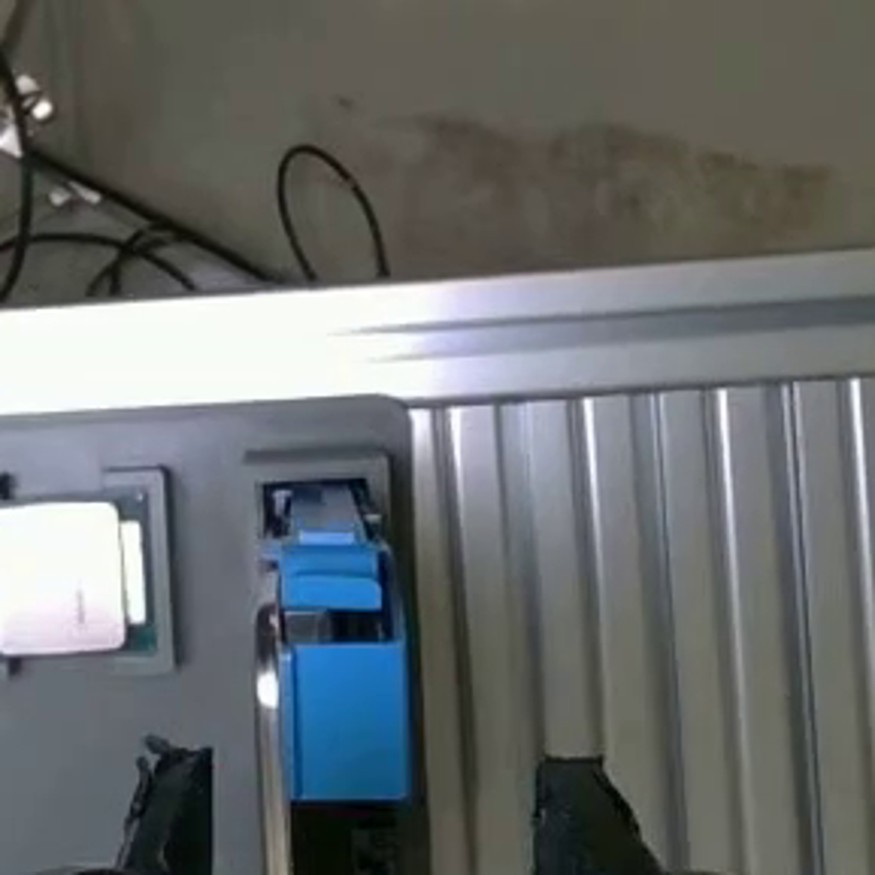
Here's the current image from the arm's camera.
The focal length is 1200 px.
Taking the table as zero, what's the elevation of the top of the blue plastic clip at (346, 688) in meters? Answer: 0.166 metres.
